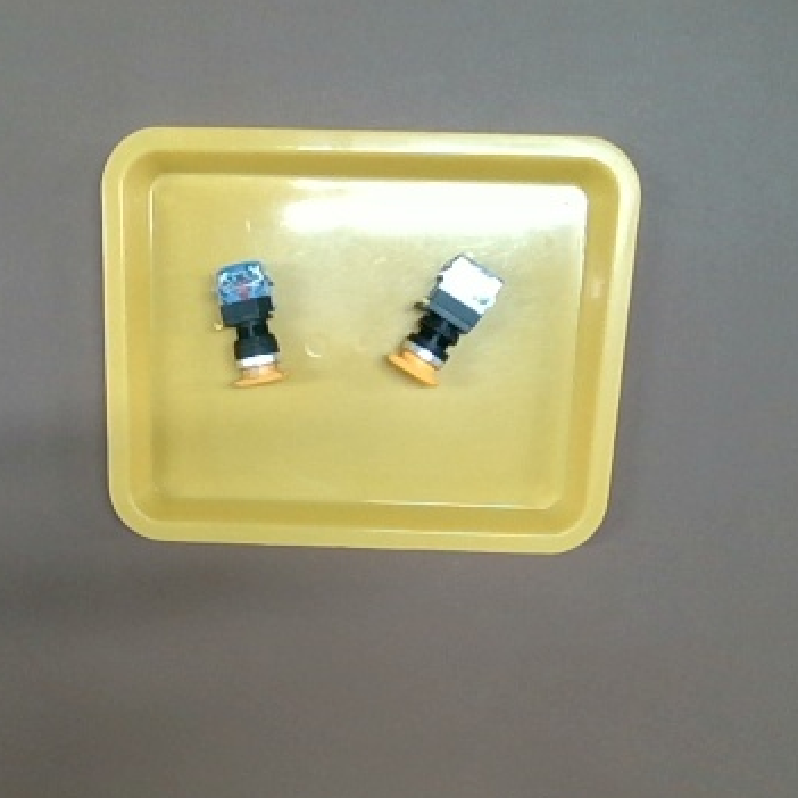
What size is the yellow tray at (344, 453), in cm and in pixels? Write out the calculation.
True size ≈ 33.1 cm
Opposite edges: (108, 333), (622, 346)
Size in pixels = sqrt((622 - 108)^2 + (346 - 333)^2) = 514 px
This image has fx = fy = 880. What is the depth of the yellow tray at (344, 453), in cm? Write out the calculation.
Depth = focal length * true size / size in pixels = 880 * 33.1 / 514 = 56.7 cm
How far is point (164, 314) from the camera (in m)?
0.593
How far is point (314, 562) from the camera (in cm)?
62.8
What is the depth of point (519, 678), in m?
0.642
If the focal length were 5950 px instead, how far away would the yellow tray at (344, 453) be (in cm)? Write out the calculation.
Depth = focal length * true size / size in pixels = 5950 * 33.1 / 514 = 383.2 cm
